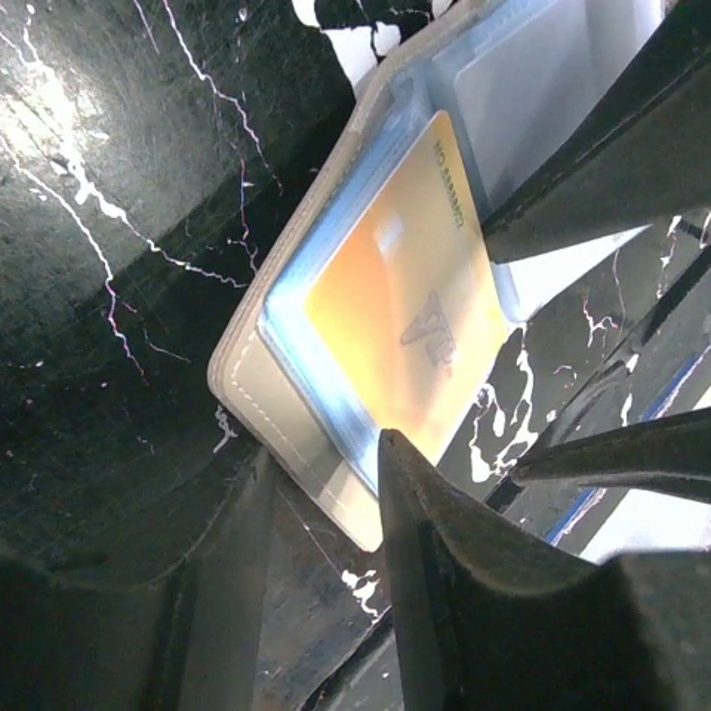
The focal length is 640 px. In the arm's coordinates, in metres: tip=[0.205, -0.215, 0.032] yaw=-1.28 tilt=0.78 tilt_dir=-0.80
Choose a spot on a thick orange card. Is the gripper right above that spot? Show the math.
Thick orange card: pixel (403, 311)
Where the gripper would land: (323, 437)
Error right in the image ≈ 0.025 m
Error up in the image ≈ 0.024 m
Image right, in the arm's axes = (cos(yaw), sin(yaw)) = (cos(-1.28), sin(-1.28)) = (0.287, -0.958)
Image up, in the arm's axes = (-sin(yaw), cos(yaw)) = (0.958, 0.287)
Move = error right · image right + error up · image up = 0.025 · (0.287, -0.958) + 0.024 · (0.958, 0.287) = (0.030, -0.017) m
Goal = tip + move = (0.205, -0.215) + (0.030, -0.017) = (0.235, -0.232) m
Distance to move = √(0.030² + (-0.017)²) = 0.034 m
Lined up (within 0.02 m)? 0.034 ≥ 0.02, so no
